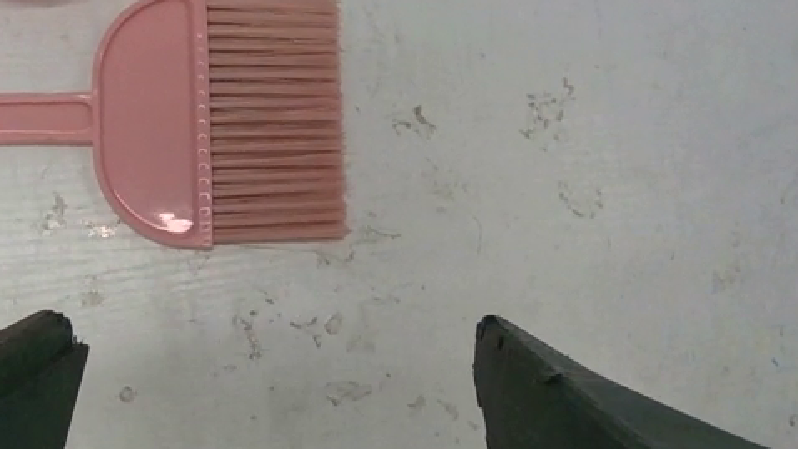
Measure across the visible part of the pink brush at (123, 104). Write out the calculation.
Real size ≈ 9.7 cm
Edge pixels: (120, 15), (128, 225)
Size in the image = √((128 − 120)² + (225 − 15)²) = 210 px
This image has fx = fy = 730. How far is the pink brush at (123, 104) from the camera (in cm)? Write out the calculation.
Distance = focal length × real size ÷ size in the image = 730 × 9.7 ÷ 210 = 33.7 cm
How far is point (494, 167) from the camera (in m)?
0.36
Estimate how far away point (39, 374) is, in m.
0.13
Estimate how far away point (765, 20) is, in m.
0.38
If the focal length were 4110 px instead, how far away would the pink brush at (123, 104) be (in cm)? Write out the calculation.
Distance = focal length × real size ÷ size in the image = 4110 × 9.7 ÷ 210 = 189.8 cm
